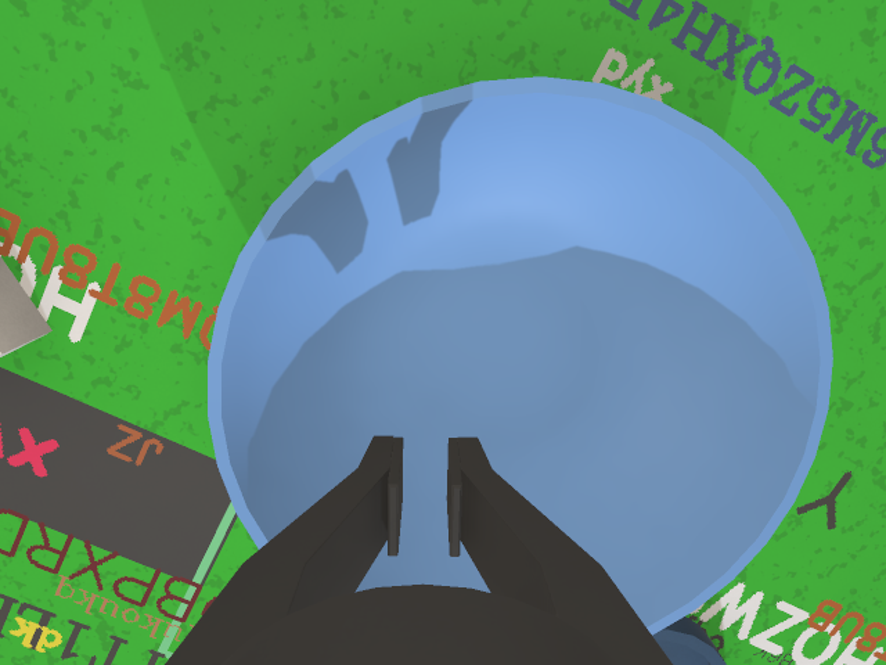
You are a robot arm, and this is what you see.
Input: In a straight line, how far is the bowl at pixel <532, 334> from the fingertips? I need it in centimetres.
Output: 5 centimeters
Input: If you want to line up with the spot at pixel <733, 54>, is it a left or a right move?
Output: right
Input: By how much should the gripper move forward to bring its tips level with the spot at pixel <733, 54>? I need it in centimetres.
Output: 4 centimeters
Input: Okay so which is closer to the fingers, the spot at pixel <429, 457> or the spot at pixel <46, 556>?
Output: the spot at pixel <429, 457>
